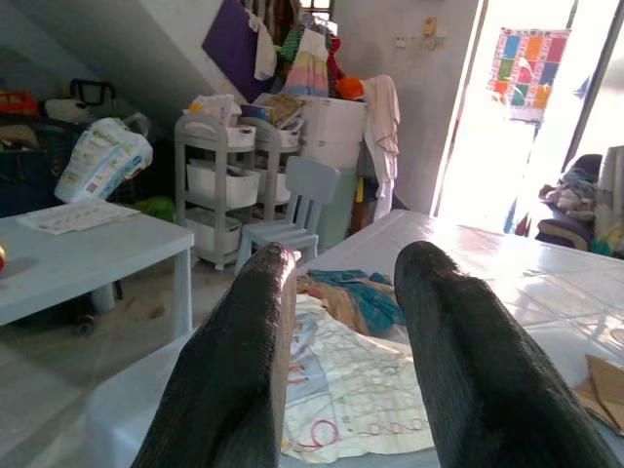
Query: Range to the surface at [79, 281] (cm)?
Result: I'd say 91.9 cm.
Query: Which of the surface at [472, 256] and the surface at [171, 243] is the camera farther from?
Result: Farther: the surface at [171, 243]
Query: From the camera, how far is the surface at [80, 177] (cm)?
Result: The surface at [80, 177] sits about 144.4 cm away.
